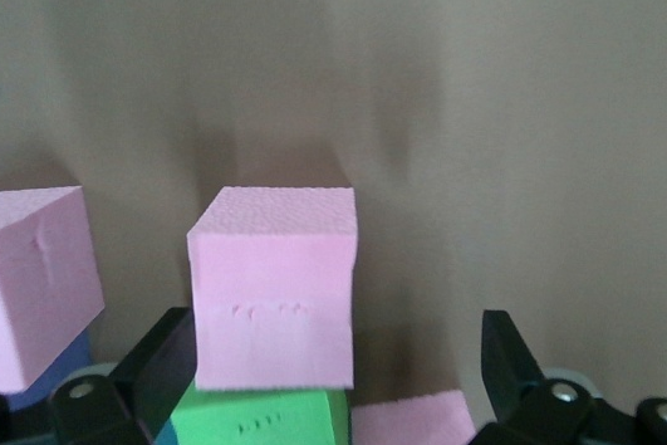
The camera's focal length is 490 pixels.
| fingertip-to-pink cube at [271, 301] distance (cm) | 2.6 |
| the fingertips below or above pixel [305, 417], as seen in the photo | above |
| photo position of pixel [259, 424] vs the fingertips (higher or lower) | lower |
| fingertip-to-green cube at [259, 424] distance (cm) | 4.5 |
